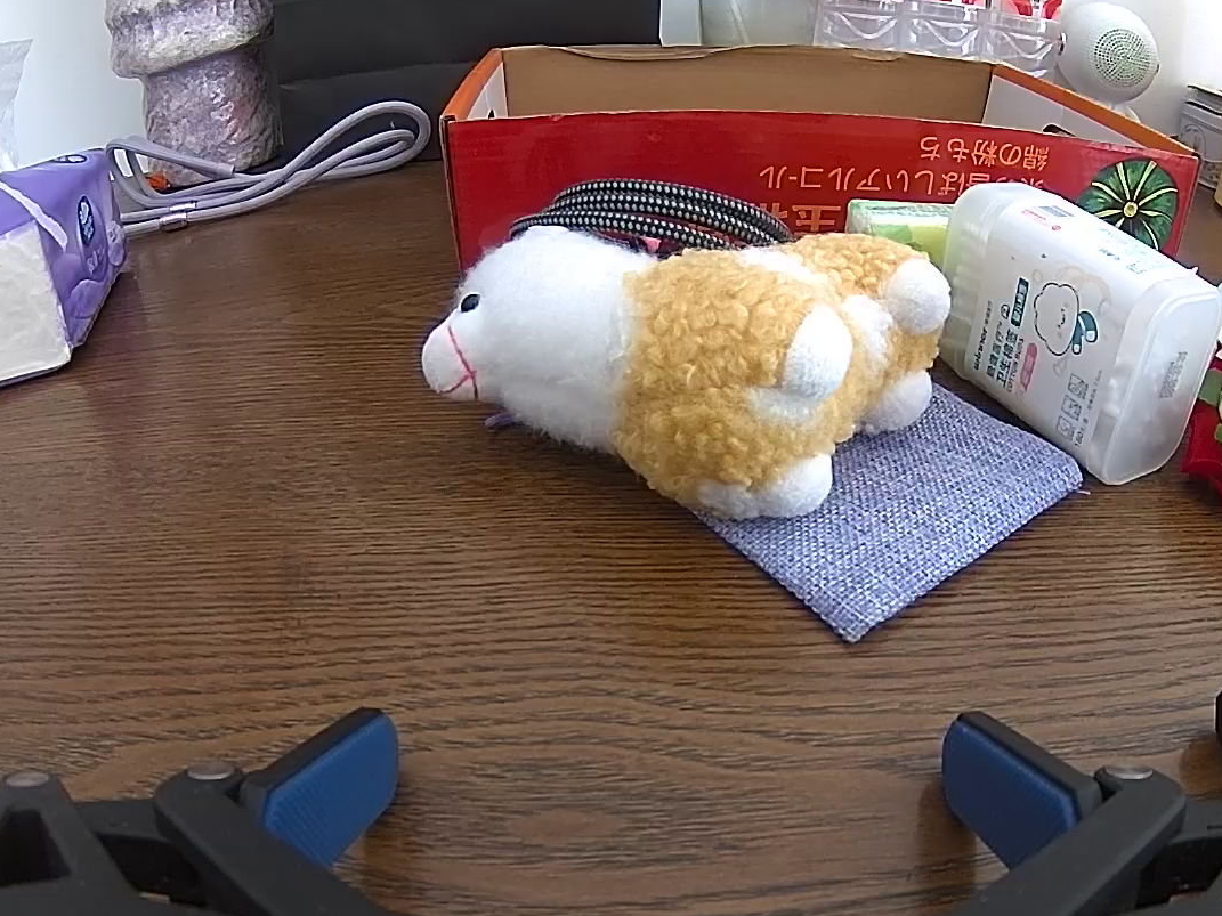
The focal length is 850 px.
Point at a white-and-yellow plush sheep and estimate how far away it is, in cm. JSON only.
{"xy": [690, 362], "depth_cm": 18.1}
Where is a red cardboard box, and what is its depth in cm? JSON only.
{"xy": [793, 145], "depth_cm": 29.7}
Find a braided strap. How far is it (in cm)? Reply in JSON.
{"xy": [656, 213], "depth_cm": 23.3}
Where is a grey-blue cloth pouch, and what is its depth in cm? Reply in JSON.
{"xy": [907, 510], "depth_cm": 20.6}
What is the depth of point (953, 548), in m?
0.196
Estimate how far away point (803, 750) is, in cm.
15.7
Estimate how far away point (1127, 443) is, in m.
0.214
